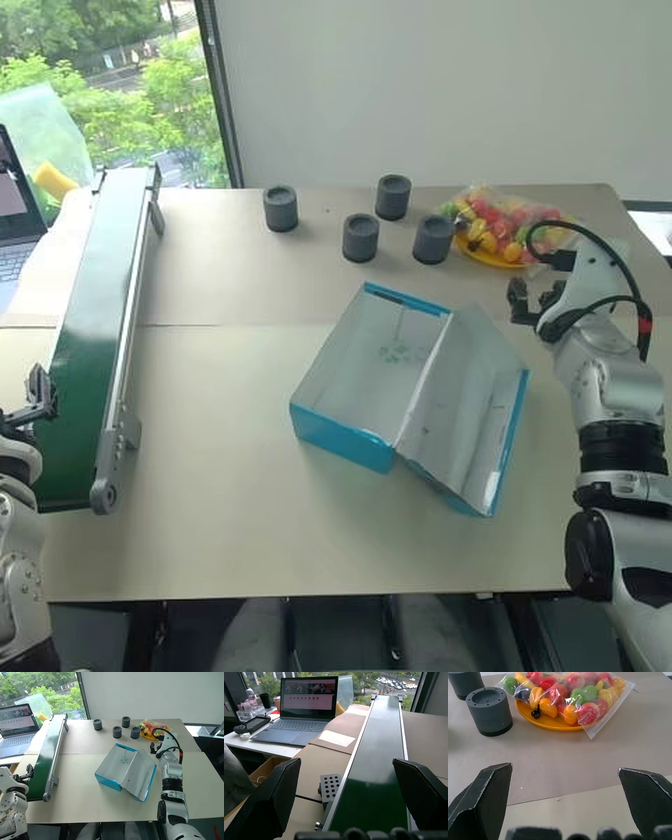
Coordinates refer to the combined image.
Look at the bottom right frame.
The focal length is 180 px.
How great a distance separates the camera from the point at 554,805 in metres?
0.216

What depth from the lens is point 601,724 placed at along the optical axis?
0.309m

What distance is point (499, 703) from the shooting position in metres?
0.282

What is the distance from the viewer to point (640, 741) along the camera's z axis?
0.299 metres

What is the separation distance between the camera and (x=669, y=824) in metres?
0.064

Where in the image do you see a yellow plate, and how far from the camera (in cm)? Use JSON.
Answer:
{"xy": [547, 722], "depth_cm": 33.2}

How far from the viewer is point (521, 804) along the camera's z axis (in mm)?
216

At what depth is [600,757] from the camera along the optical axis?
27.3 centimetres

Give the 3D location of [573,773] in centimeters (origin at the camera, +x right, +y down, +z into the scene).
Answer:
(1.9, 2.6, 25.1)

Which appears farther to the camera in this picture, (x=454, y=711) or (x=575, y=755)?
(x=454, y=711)

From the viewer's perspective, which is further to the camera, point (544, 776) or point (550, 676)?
point (550, 676)

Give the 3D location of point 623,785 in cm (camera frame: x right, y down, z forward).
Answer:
(3.5, 1.6, 9.7)

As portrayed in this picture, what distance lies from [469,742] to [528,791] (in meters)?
0.153

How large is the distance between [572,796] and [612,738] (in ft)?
0.445

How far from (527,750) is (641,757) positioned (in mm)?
180

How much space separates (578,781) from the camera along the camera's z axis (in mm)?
241

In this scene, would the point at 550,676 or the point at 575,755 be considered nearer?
the point at 575,755

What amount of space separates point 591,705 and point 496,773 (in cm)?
25.6
